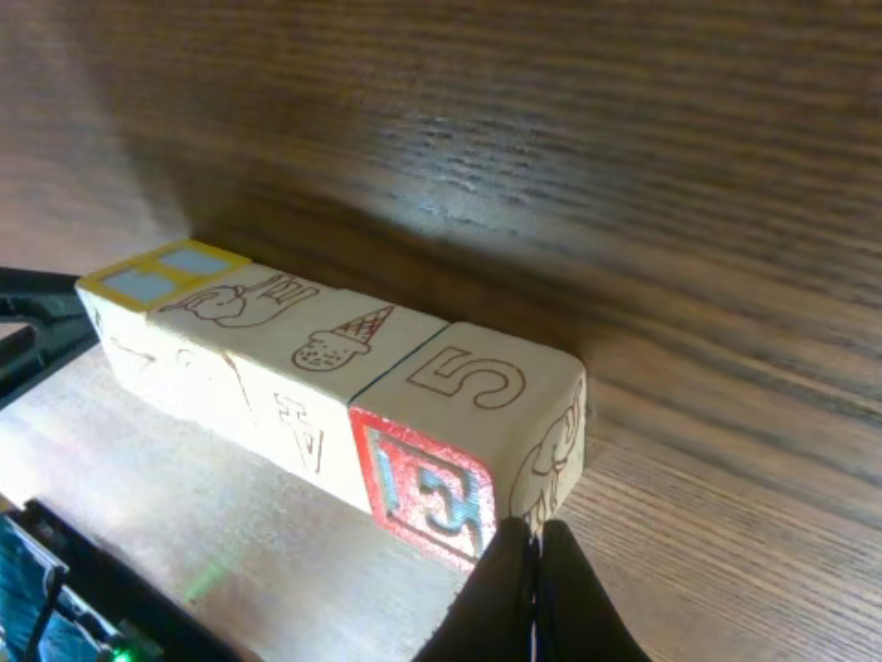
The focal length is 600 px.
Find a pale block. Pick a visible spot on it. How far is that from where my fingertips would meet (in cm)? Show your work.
Where the fingertips would meet: at (530, 548), depth ≈ 9.5 cm
Pale block: at (469, 422), depth ≈ 9.8 cm
Ahead = object depth − fingertip depth = 9.8 − 9.5 = 0.3 cm
Right of the fingertips ≈ -1.0 cm
Down from the fingertips ≈ -2.0 cm
Total distance = √(ahead² + right² + down²) = √(0.3² + (-1.0)² + (-2.0)²) = 2.3 cm
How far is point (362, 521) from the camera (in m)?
0.19
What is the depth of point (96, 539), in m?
0.43
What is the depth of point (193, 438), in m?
0.23
